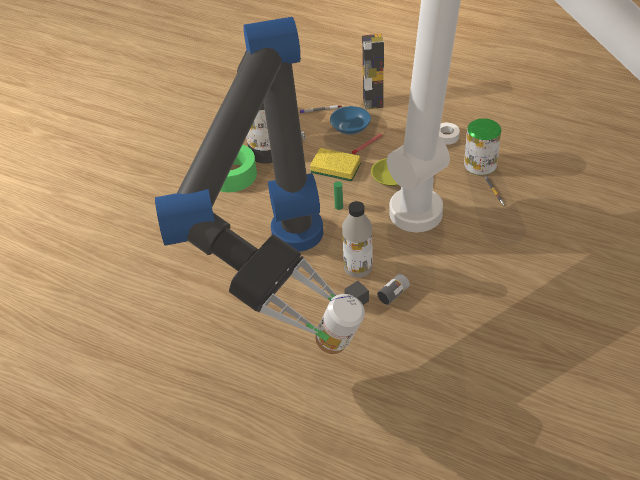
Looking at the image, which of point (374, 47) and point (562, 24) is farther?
point (562, 24)

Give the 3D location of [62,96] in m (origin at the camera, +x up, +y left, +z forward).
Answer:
(0.375, 0.673, 2.186)

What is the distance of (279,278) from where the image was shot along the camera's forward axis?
1.38 metres

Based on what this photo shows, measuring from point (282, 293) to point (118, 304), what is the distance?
12.99 inches

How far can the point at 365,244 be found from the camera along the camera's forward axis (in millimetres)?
1632

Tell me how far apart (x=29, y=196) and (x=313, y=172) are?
0.65 meters

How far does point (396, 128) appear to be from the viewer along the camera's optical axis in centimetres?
202.2

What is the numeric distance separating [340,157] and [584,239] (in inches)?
22.31

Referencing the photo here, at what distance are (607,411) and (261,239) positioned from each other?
2.519 ft

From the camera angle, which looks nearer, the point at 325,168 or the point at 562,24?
the point at 325,168

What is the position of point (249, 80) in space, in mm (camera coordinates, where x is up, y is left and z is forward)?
(284, 125, 1488)

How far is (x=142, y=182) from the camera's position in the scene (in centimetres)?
193.3

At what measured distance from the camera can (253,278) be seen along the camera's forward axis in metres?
1.36

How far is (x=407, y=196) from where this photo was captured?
1.74 meters

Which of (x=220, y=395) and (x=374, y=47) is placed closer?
(x=220, y=395)

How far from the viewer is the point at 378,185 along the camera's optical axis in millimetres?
1884

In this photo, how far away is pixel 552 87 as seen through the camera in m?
2.10

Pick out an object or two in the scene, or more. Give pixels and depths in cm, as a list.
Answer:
- bowl (350, 120): 204.7 cm
- block (358, 292): 162.4 cm
